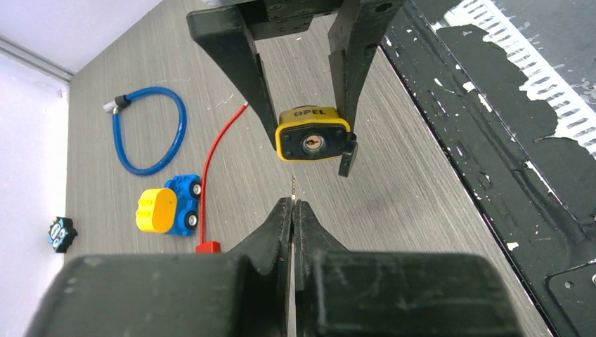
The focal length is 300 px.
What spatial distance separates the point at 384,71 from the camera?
400 mm

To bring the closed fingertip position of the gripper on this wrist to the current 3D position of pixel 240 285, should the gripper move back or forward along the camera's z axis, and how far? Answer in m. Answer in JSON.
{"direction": "back", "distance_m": 0.111}

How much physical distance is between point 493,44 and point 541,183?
166mm

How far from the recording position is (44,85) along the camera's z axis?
2.538 feet

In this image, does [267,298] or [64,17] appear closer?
[267,298]

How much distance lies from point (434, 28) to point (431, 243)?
266 mm

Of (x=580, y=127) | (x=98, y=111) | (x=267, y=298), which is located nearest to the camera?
(x=267, y=298)

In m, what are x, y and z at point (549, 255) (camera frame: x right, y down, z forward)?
(0.229, 0.078, 0.274)

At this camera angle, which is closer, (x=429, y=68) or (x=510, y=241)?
(x=510, y=241)

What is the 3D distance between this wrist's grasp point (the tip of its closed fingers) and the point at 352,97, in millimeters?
84

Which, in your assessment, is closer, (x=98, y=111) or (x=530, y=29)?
(x=530, y=29)

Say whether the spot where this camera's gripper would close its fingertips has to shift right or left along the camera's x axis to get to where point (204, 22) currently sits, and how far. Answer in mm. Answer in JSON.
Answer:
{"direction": "left", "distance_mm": 35}

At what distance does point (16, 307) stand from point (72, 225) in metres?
0.16

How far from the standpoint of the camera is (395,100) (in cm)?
38.2

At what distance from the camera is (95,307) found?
31 mm

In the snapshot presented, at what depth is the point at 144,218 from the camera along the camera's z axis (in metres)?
0.42

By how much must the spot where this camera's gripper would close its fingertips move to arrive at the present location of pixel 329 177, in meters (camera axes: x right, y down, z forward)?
(0.044, -0.008, 0.244)

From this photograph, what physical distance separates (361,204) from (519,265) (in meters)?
0.16

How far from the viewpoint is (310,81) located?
450 mm

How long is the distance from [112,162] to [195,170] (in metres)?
0.24

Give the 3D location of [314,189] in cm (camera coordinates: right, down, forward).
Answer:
(2.2, 2.6, 39.8)

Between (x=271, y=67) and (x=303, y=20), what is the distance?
325 mm

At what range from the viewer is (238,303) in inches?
1.49

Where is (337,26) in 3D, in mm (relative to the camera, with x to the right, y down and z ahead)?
(23, -83, 176)

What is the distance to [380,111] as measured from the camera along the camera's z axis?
387mm

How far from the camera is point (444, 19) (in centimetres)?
37.9

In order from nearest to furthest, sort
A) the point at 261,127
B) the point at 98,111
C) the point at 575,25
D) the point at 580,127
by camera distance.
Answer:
the point at 580,127 < the point at 575,25 < the point at 261,127 < the point at 98,111
